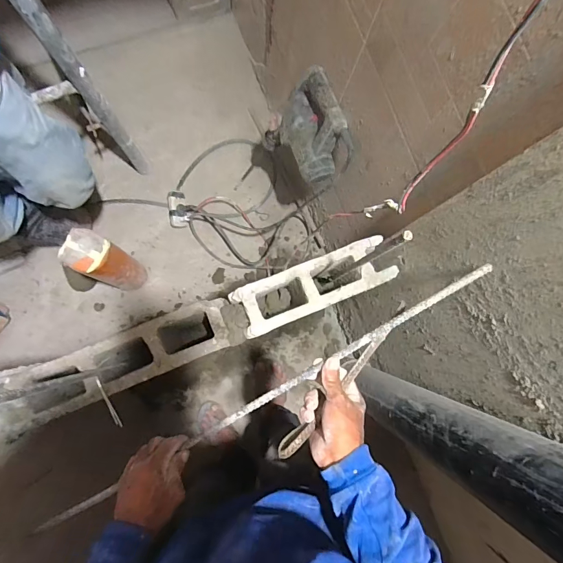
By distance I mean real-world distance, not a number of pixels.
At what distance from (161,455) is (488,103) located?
23.37 inches

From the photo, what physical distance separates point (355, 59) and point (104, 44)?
1.121 m

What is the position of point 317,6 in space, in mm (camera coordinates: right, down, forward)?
(72, -551, 745)

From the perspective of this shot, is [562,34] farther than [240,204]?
No

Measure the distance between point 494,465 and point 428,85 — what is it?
50.2 cm

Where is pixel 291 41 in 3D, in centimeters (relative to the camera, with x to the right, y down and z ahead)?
(2.6, -62.7, 96.8)

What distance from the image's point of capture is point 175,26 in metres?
1.429

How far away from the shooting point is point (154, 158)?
1.320m

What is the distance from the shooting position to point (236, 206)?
133.5 centimetres

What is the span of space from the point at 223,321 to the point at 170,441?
228 millimetres

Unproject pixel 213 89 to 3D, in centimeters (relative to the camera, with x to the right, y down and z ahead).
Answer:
(-25.8, -73.2, 141.5)

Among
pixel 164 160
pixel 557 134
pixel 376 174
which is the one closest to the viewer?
pixel 557 134

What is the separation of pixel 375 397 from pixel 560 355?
441 millimetres

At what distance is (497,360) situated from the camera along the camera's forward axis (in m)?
0.529

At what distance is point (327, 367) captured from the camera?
481 mm

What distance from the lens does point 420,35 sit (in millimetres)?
508

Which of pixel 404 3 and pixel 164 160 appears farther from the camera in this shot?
pixel 164 160

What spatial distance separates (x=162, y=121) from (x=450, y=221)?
1.189 m

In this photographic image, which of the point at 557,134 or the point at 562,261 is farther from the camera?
the point at 562,261

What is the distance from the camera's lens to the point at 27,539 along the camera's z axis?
22.71 inches

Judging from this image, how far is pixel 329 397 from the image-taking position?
0.460 meters

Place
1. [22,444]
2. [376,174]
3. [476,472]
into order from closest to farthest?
[476,472], [22,444], [376,174]

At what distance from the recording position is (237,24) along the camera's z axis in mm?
1456
